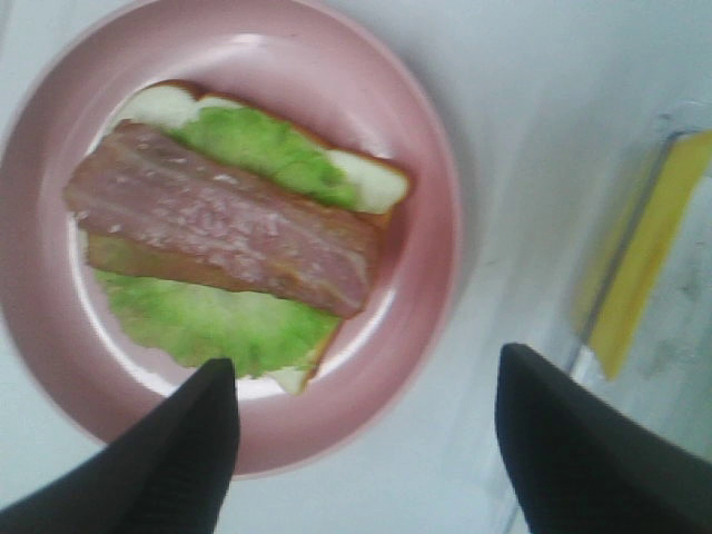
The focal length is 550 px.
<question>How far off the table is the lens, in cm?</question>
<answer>About 25.9 cm.</answer>
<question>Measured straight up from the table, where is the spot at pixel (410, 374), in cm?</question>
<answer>About 3.4 cm.</answer>
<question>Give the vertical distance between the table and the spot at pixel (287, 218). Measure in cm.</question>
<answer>About 3.3 cm.</answer>
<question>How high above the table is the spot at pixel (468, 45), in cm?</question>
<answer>About 0.0 cm.</answer>
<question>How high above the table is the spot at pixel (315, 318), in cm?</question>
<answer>About 2.9 cm.</answer>
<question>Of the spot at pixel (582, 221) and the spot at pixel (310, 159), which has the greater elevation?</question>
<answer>The spot at pixel (310, 159).</answer>
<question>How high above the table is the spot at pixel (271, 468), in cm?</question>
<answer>About 3.1 cm.</answer>
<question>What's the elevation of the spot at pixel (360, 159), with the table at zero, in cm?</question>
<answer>About 2.3 cm.</answer>
